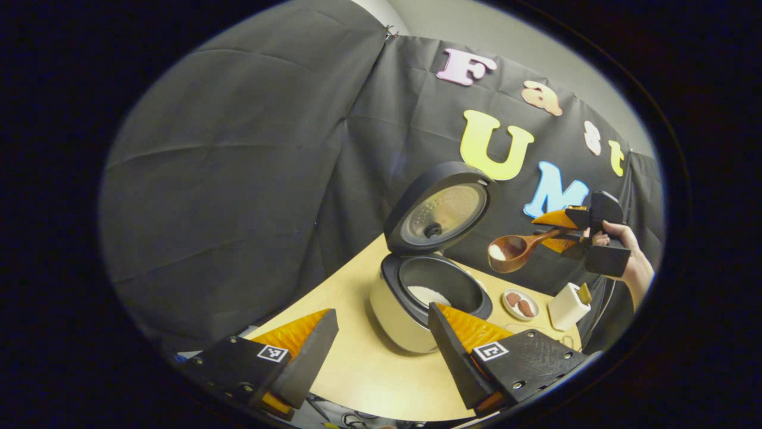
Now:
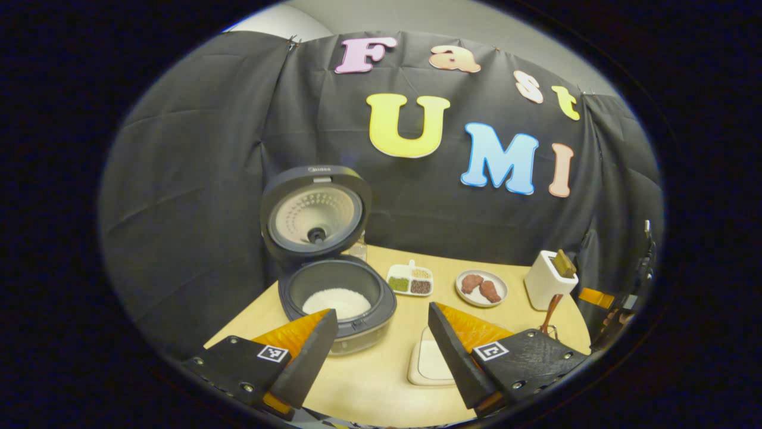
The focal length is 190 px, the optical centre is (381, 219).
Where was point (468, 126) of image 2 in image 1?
[541, 163]
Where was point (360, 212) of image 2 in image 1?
[474, 219]
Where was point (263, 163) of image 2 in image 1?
[342, 140]
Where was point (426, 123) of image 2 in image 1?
[511, 151]
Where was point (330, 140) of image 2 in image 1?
[421, 139]
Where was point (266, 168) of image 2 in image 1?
[344, 147]
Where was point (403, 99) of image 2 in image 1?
[497, 123]
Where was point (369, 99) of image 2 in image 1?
[466, 113]
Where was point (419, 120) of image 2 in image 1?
[506, 147]
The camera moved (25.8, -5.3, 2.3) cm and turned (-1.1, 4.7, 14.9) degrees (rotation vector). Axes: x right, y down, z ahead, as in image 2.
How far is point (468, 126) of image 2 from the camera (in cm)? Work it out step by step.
Match in image 1: (541, 163)
Lens distortion: too large to triangulate
Depth ≈ 70.6 cm
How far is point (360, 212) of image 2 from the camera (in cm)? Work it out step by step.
Match in image 1: (474, 219)
Lens distortion: too large to triangulate
Depth ≈ 46.8 cm
